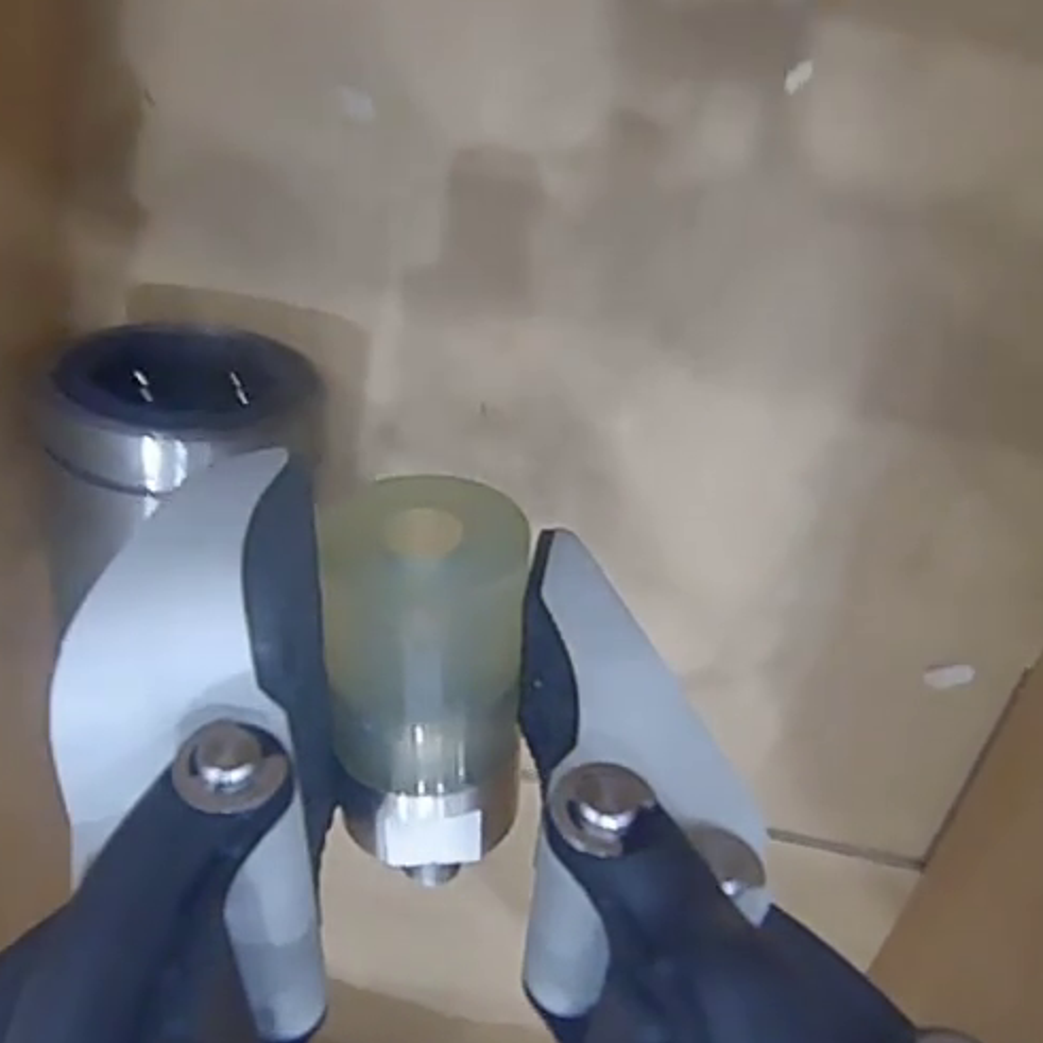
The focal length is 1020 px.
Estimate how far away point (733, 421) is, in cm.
20.5
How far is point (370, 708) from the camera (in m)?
0.118
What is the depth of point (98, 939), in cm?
7.7
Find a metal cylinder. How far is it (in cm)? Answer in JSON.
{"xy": [139, 411], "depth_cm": 17.2}
